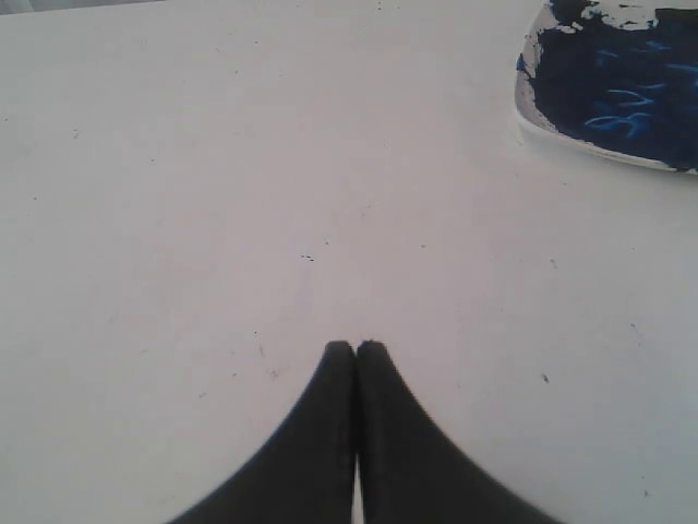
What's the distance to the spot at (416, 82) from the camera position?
47.7cm
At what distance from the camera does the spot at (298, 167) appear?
40.2cm
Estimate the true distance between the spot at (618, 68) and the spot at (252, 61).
33.0cm
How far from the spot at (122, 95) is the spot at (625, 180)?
42.9cm
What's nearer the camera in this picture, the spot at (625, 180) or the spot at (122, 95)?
the spot at (625, 180)
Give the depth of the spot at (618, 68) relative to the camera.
45.1cm
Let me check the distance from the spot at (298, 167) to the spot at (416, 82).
14.9cm
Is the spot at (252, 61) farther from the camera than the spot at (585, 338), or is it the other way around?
the spot at (252, 61)
